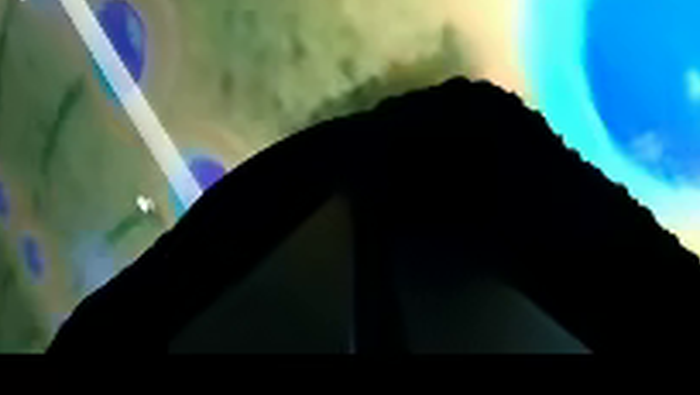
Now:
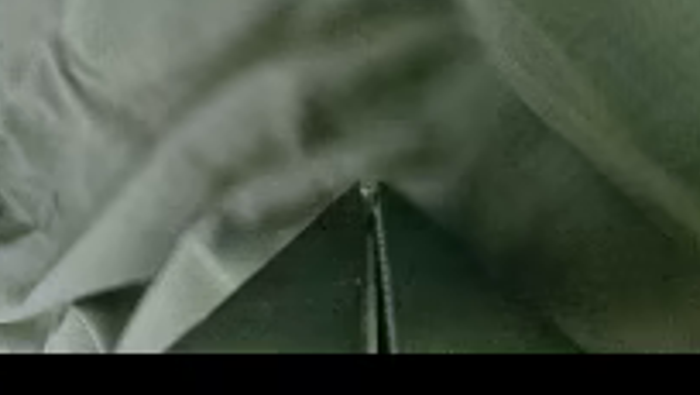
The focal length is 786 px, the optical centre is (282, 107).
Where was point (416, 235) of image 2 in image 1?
on the gripper
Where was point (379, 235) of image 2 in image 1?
on the gripper
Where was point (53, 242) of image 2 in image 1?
out of view
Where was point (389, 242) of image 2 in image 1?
on the gripper
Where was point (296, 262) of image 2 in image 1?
on the gripper
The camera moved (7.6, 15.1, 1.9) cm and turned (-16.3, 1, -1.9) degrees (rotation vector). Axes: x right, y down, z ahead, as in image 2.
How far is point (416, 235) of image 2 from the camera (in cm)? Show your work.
Match in image 1: it moves with the camera, so can't triangulate
Depth ≈ 13.6 cm
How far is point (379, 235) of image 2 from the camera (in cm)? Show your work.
Match in image 1: it moves with the camera, so can't triangulate
Depth ≈ 14.6 cm
